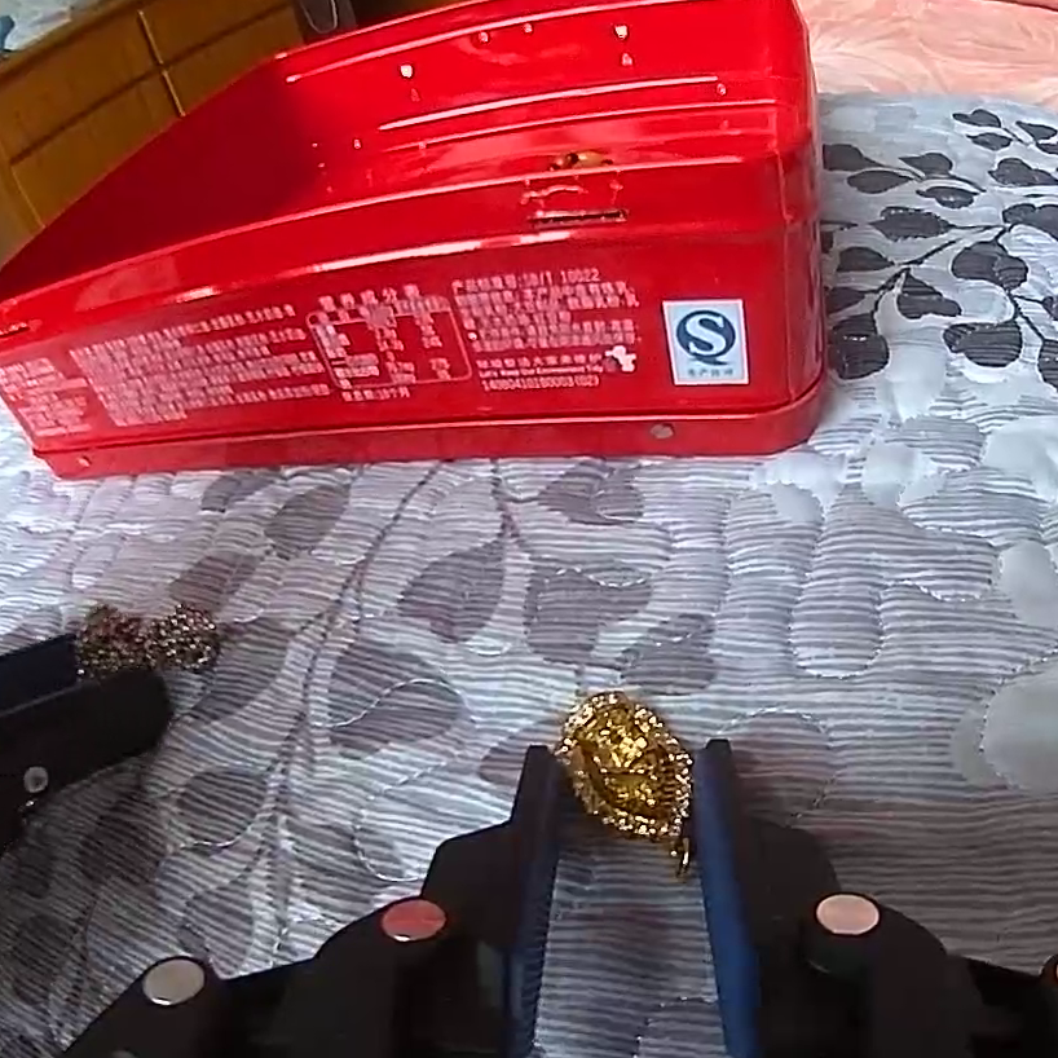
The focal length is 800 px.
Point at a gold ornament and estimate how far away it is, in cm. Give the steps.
Pixel: (633, 765)
Endpoints: (605, 824), (669, 729)
Size in pixels = √((669 - 605)² + (824 - 729)²) = 115 px
Actual size ≈ 1.8 cm
Depth = focal length × actual size / size in pixels = 800 × 1.8 / 115 = 12.5 cm
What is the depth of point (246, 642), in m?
0.158
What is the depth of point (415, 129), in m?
0.326
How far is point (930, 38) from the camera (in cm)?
54.3
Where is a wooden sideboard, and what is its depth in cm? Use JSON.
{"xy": [264, 34], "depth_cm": 132.1}
